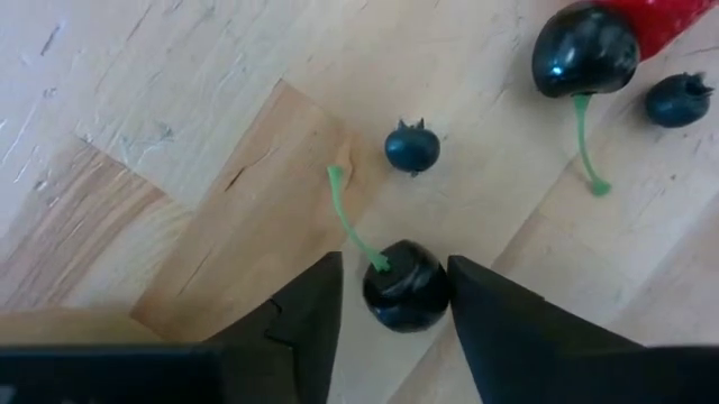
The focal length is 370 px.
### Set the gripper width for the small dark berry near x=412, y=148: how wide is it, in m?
0.014

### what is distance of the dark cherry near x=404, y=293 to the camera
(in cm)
9.3

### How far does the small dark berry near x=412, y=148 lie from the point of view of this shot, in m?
0.098

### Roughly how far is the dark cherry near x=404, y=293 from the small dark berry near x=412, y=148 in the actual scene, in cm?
3.8

